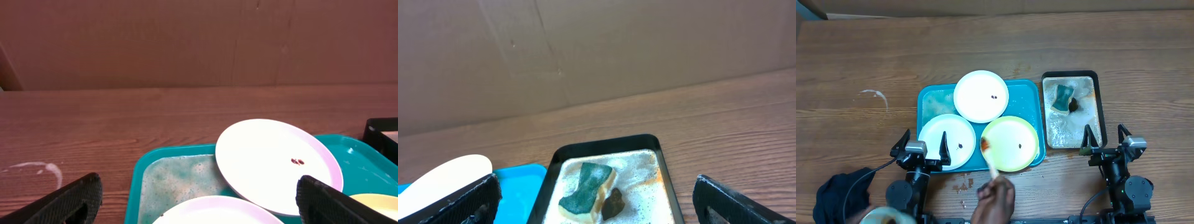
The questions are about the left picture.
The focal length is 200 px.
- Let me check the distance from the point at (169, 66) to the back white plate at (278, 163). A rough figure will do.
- 16 inches
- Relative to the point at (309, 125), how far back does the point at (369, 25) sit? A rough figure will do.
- 5 inches
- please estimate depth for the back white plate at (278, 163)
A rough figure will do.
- 13 inches
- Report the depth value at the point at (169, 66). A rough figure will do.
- 23 inches
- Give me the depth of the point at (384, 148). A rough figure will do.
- 14 inches
